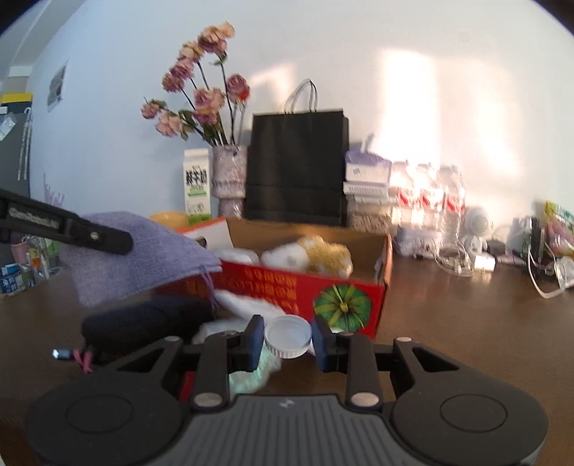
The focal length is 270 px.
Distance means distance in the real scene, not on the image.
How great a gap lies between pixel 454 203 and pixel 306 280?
53.4 cm

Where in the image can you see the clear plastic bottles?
(427, 201)

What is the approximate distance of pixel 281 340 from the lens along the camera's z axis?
127 millimetres

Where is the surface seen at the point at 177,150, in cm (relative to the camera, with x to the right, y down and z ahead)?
(-40.7, -40.1, 86.9)

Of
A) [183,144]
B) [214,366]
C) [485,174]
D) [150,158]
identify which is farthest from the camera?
[150,158]

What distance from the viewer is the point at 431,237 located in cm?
54.5

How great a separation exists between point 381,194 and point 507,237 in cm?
43.5

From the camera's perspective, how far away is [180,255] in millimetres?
212

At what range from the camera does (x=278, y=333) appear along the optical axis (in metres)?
0.130

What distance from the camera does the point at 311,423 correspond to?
49 mm

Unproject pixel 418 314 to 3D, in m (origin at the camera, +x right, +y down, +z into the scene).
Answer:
(0.175, 0.075, 0.323)

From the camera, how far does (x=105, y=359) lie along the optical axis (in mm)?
189

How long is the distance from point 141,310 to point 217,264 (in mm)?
89

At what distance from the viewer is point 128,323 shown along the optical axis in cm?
19.2

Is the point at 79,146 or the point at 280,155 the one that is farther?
the point at 79,146

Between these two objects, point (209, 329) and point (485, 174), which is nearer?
point (209, 329)

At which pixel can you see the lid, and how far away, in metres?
(288, 335), 0.129 metres

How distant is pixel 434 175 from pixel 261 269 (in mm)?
562

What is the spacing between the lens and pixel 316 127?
588 millimetres
